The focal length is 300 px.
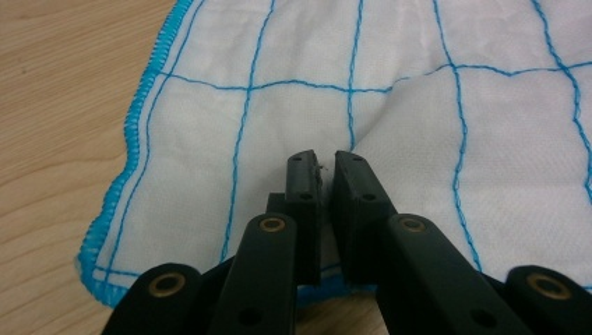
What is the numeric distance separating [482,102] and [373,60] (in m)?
0.049

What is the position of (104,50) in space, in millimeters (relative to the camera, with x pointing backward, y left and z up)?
(-149, 96, 58)

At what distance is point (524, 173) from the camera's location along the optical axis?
0.112 meters

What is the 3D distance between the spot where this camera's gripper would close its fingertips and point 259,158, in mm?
27

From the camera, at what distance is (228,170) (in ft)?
0.393

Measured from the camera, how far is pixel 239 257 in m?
0.060

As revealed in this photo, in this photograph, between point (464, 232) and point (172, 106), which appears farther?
point (172, 106)

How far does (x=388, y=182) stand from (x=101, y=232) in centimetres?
10.5

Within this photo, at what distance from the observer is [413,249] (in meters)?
0.062

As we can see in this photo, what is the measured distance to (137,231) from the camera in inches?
4.40

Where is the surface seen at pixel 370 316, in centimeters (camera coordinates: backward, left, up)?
(-9.7, -2.4, -4.8)

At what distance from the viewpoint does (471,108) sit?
0.124 metres

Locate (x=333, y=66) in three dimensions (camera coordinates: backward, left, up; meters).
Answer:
(-0.138, -0.017, 0.046)

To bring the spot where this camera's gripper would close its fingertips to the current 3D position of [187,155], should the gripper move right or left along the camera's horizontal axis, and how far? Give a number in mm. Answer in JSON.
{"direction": "left", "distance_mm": 54}

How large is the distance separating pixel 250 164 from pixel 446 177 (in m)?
0.071

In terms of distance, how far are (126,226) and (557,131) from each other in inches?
6.70

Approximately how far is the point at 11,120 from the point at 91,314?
0.098 m

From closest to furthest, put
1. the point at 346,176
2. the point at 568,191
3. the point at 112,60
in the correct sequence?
1. the point at 346,176
2. the point at 568,191
3. the point at 112,60

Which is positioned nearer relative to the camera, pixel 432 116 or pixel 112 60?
pixel 432 116

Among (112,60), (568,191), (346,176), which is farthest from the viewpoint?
(112,60)

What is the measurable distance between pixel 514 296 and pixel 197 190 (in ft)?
0.331

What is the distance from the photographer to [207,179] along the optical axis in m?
0.119

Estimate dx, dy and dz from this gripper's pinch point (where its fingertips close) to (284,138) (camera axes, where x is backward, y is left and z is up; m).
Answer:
(-0.011, 0.015, 0.014)

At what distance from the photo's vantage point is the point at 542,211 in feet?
0.351

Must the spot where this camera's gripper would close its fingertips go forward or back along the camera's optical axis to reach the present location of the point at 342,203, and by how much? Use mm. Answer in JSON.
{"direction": "back", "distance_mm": 27}

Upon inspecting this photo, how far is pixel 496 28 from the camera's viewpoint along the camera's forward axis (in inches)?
5.61

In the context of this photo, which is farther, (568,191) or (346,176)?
(568,191)
